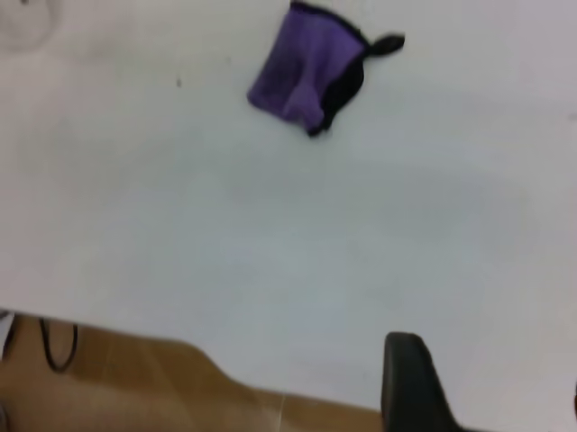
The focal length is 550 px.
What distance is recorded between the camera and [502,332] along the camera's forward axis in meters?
0.439

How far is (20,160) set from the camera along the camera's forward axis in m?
0.521

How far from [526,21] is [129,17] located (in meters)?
0.392

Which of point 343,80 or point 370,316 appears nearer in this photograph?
point 370,316

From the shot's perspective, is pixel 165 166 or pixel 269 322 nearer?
pixel 269 322

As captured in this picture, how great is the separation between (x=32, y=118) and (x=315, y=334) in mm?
341

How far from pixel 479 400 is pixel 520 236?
0.460 feet

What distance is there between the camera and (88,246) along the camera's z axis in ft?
1.602

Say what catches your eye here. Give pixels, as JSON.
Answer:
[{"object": "black cable", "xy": [59, 368]}]

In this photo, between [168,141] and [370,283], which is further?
[168,141]

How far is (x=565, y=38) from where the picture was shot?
520mm

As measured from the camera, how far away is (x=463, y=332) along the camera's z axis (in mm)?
442

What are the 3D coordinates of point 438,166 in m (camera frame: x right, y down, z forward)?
(0.138, -0.049, 0.489)

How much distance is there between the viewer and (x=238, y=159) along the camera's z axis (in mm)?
506

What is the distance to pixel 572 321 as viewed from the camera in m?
0.438

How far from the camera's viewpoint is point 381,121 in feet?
1.664

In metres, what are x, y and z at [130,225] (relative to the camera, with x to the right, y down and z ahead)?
(-0.137, 0.004, 0.492)

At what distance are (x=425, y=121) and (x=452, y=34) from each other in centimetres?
9.7
